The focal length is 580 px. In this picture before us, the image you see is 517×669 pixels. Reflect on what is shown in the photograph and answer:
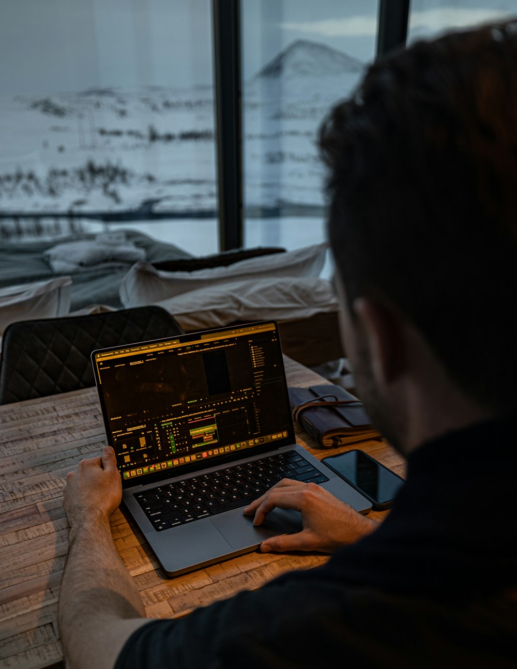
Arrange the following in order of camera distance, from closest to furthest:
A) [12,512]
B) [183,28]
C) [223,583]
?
[223,583]
[12,512]
[183,28]

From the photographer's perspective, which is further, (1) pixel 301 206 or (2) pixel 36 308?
(1) pixel 301 206

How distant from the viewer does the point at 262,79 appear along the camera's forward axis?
177 inches

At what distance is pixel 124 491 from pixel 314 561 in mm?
362

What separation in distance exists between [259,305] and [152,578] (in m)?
1.50

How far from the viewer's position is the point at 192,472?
42.6 inches

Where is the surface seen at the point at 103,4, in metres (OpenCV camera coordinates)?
(-1.13, -2.40, 4.22)

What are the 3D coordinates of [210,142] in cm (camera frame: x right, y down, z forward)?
(-40, -159, 480)

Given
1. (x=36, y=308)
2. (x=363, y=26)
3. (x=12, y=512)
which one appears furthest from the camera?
(x=363, y=26)

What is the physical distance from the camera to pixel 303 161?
452 cm

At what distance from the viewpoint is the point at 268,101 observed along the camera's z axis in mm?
4543

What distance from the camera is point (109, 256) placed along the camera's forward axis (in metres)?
3.78

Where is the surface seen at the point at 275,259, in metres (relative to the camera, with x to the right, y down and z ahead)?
(0.08, -0.33, 2.52)

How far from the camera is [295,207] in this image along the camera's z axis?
183 inches

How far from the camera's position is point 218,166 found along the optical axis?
188 inches

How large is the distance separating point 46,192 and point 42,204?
0.10 metres

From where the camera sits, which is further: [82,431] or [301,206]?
[301,206]

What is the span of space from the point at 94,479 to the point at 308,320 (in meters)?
1.51

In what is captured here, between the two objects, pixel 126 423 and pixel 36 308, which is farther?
pixel 36 308

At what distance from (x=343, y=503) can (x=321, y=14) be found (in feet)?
13.2

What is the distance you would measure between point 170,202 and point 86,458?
159 inches

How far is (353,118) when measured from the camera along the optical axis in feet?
1.44

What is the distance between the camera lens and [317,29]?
411 centimetres
